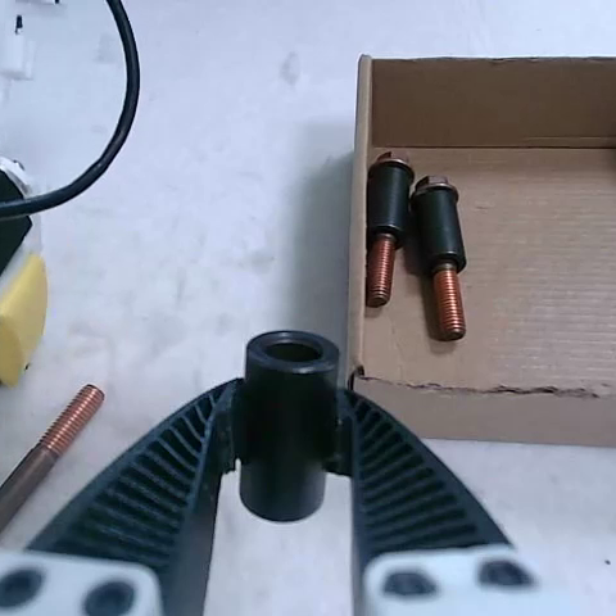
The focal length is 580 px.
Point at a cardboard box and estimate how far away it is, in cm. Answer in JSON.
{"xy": [524, 398], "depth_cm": 17.3}
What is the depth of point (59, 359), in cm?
23.5
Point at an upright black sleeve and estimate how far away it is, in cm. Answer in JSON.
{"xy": [290, 436], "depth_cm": 12.0}
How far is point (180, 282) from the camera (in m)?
0.253
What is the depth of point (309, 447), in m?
0.122
